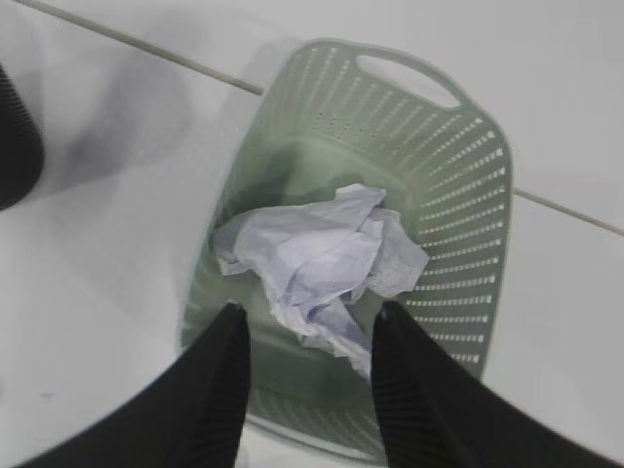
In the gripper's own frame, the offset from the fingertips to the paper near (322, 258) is 1 cm to the right, 6 cm down and 13 cm forward.
